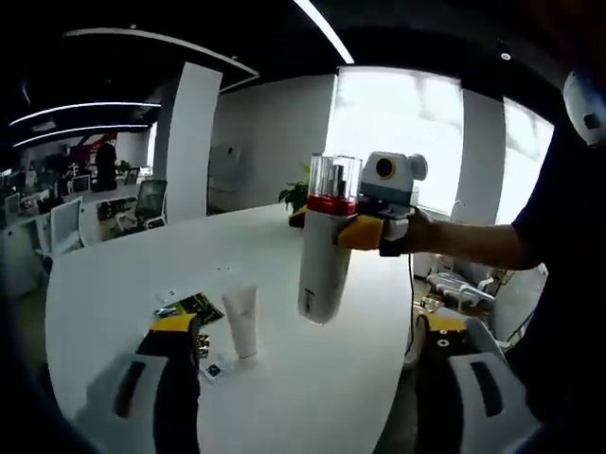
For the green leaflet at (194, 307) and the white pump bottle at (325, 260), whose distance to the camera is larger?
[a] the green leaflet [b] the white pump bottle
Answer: [a] the green leaflet
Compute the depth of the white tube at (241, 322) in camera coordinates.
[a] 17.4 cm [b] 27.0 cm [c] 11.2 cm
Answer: [b] 27.0 cm
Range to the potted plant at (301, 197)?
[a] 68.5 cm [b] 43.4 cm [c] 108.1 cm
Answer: [c] 108.1 cm
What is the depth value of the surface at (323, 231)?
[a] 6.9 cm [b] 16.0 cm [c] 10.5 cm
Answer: [b] 16.0 cm
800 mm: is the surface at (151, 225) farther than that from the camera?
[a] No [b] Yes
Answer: [b] Yes
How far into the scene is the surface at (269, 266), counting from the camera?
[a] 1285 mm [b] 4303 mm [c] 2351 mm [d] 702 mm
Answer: [d] 702 mm
